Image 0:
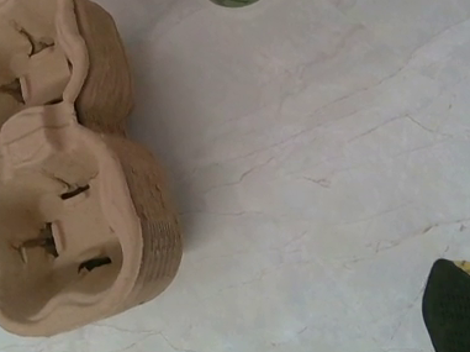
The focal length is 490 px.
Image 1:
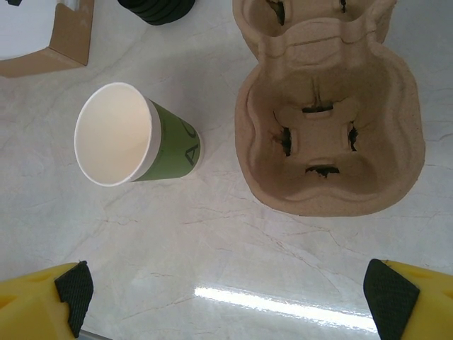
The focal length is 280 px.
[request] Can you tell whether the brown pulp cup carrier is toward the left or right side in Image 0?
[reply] left
